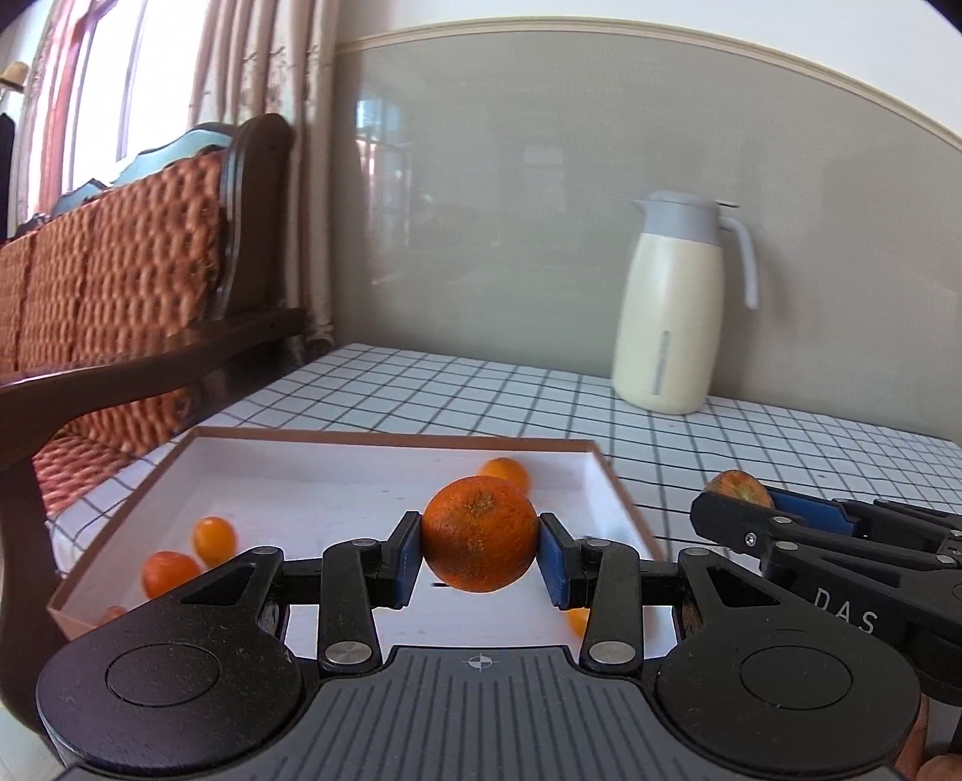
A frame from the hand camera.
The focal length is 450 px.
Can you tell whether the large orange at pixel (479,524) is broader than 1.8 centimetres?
Yes.
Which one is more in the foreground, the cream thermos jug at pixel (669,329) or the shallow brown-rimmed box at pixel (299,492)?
The shallow brown-rimmed box.
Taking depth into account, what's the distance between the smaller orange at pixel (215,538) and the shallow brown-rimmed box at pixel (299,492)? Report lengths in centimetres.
9.5 centimetres.
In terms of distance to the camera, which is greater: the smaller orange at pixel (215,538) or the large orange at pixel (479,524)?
The smaller orange.
